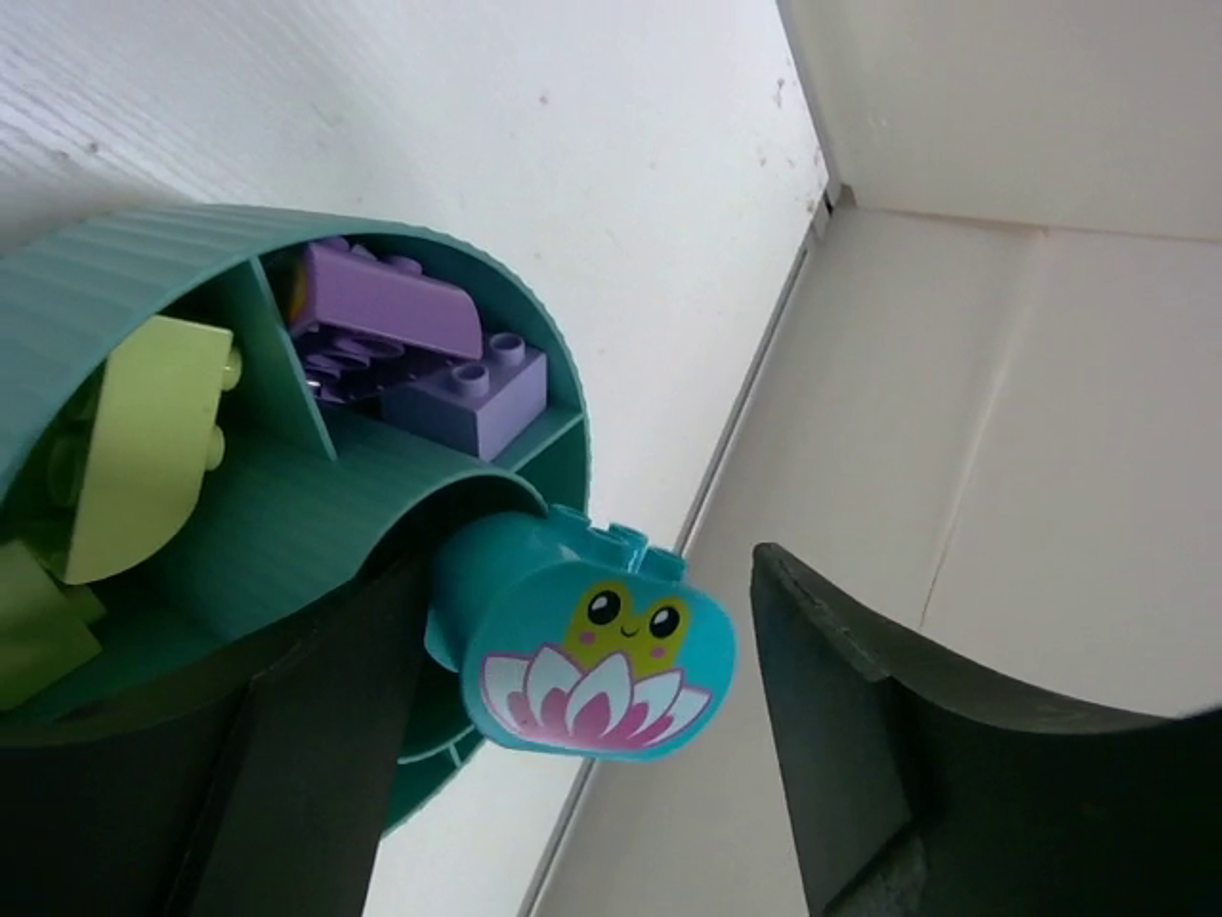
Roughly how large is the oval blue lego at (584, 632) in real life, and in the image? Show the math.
Physical span ≈ 5.9 cm
Edges: (429, 615), (735, 649)
Apparent span = √((735 - 429)² + (649 - 615)²) = 308 px
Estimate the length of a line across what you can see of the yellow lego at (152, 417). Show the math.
Physical span ≈ 4.9 cm
Edges: (60, 577), (206, 326)
Apparent span = √((206 - 60)² + (577 - 326)²) = 290 px
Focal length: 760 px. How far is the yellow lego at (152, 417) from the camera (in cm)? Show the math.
Depth = focal length × physical span / apparent span = 760 × 4.9 / 290 = 12.8 cm
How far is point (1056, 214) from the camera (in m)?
0.54
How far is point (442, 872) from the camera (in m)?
0.39
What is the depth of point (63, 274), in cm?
13.6
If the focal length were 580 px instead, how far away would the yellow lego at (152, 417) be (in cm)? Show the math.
Depth = focal length × physical span / apparent span = 580 × 4.9 / 290 = 9.8 cm
